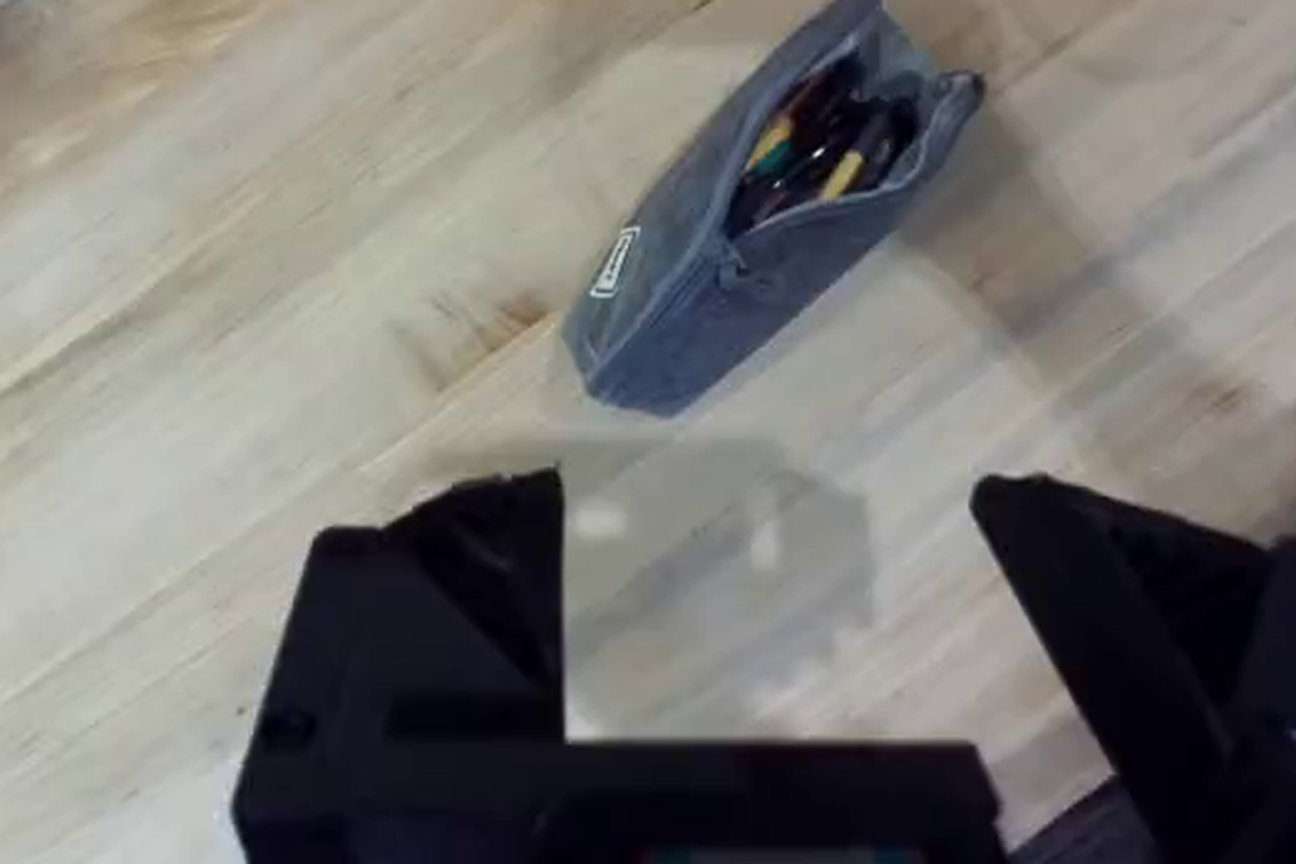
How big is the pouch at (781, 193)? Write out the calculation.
Real span ~ 24.0 cm
Edge pixels: (588, 392), (921, 50)
Span in the image = sqrt((921 - 588)**2 + (392 - 50)**2) = 477 px
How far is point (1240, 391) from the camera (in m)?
0.473
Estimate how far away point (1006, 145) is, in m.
0.486
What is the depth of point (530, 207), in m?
0.486
